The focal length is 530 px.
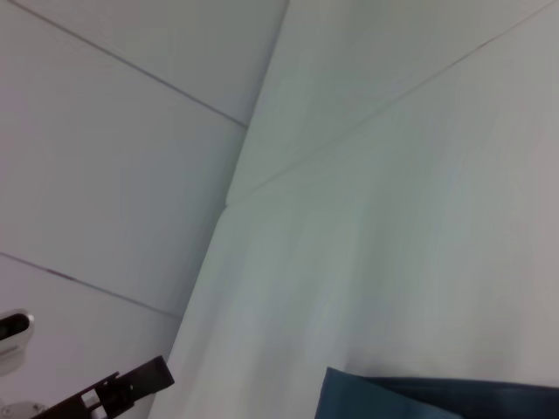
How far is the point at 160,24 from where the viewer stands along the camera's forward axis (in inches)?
38.56

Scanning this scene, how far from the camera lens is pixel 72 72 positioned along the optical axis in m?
0.904

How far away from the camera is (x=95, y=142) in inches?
35.88

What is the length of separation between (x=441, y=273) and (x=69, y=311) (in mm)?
690

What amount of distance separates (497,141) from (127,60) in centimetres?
74.7

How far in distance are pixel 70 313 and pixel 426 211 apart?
669mm

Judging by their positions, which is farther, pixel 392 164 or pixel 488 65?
pixel 392 164

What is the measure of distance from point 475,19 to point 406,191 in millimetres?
165

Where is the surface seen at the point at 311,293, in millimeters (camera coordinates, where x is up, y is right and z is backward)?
(-82, 27, -526)

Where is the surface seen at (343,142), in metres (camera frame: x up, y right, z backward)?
(0.080, 0.068, -0.606)

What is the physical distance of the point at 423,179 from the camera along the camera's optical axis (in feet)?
1.436

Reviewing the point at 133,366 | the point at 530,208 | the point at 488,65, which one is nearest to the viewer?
the point at 530,208

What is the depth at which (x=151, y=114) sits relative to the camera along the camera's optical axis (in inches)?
37.78

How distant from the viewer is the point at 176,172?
38.28 inches

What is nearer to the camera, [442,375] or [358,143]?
[442,375]

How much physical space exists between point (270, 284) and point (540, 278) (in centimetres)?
36.8

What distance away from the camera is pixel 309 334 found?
497 mm

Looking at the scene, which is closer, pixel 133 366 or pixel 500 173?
pixel 500 173

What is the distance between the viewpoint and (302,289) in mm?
545

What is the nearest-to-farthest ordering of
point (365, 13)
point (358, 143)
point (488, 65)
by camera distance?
point (488, 65) → point (358, 143) → point (365, 13)

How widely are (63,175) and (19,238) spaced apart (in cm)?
12.3

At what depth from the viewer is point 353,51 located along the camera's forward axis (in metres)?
0.693

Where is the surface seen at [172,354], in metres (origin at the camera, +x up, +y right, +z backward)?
(-0.229, -0.179, -0.851)
